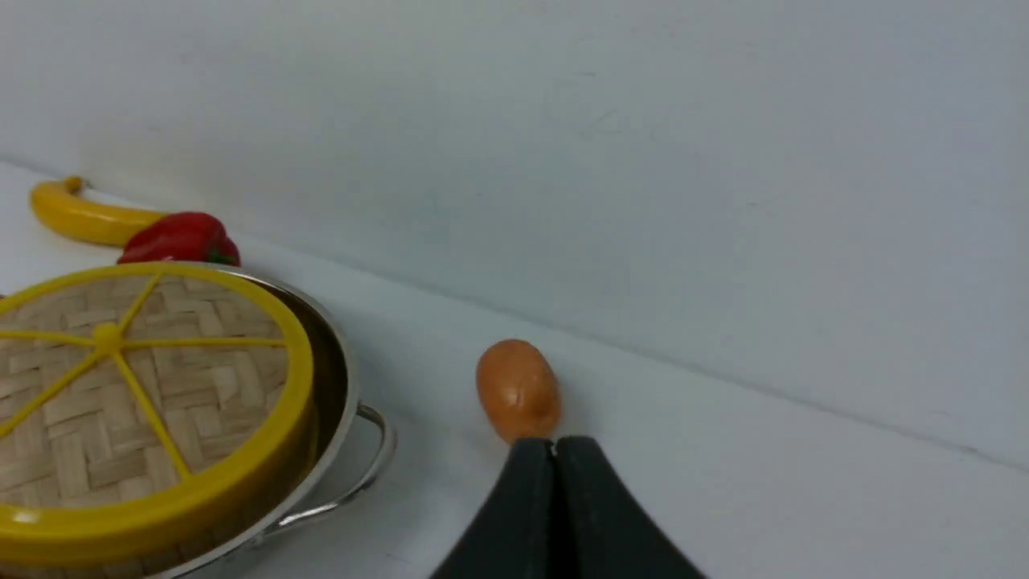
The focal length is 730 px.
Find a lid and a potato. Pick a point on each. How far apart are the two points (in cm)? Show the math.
Lid: at (155, 351), depth ≈ 43.5 cm
Potato: at (516, 380), depth ≈ 51.9 cm
Gap in the image plane ≈ 21.4 cm
Depth gap = 51.9 − 43.5 = 8.4 cm
Total distance = √(gap in the image plane² + depth gap²) = √(21.4² + 8.4²) = 23.0 cm
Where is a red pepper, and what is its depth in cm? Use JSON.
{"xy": [183, 238], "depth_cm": 59.2}
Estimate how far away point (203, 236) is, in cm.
60.1
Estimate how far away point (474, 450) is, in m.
0.544
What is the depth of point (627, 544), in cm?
8.3
